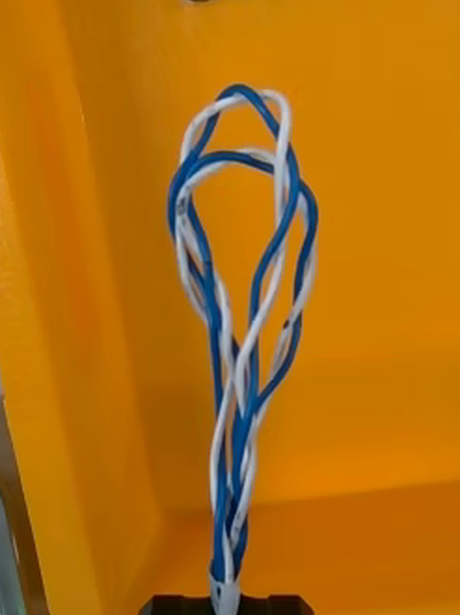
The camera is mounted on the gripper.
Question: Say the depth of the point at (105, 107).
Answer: 25.6 cm

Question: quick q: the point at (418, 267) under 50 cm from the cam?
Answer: yes

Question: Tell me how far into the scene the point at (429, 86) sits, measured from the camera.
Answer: 24.3 cm

